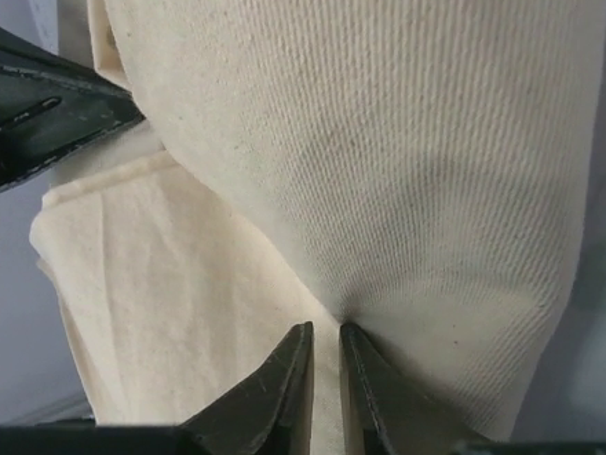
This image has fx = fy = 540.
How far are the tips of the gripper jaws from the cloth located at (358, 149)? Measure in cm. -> 6 centimetres
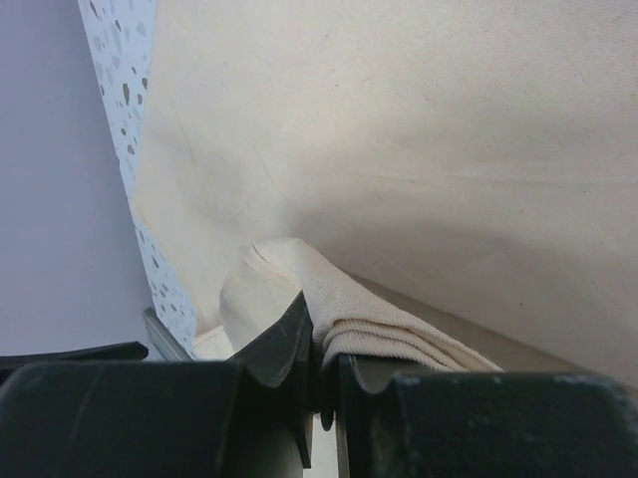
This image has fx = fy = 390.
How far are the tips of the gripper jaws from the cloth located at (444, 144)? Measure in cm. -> 7 centimetres
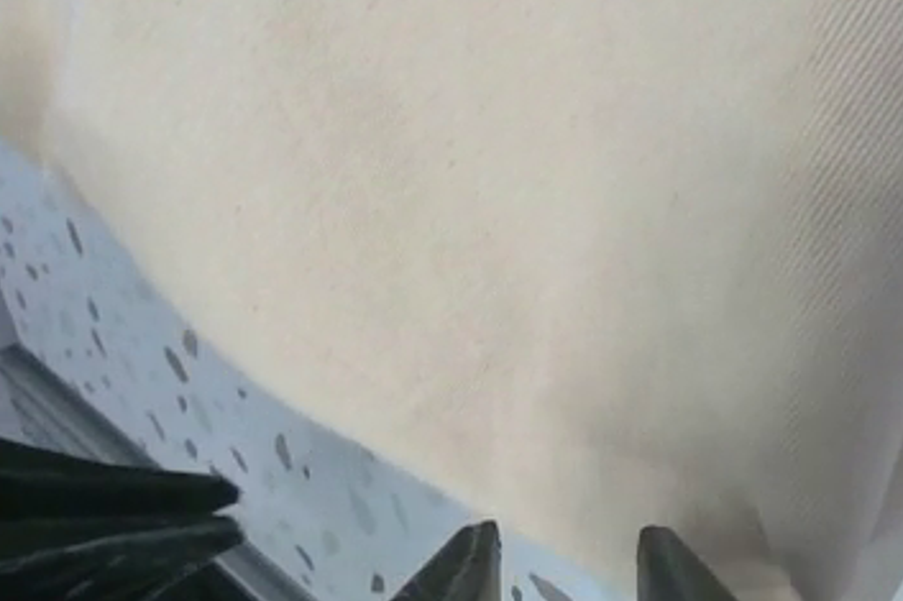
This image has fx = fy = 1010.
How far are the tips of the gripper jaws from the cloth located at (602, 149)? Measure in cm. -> 6 centimetres
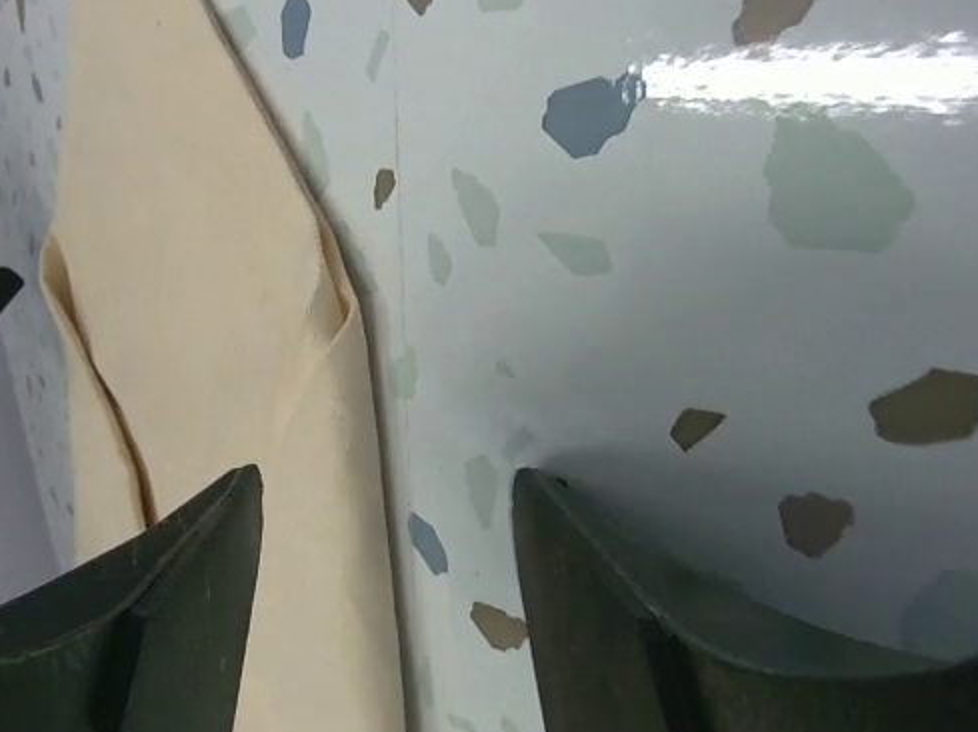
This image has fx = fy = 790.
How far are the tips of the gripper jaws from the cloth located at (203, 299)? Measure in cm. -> 13 centimetres
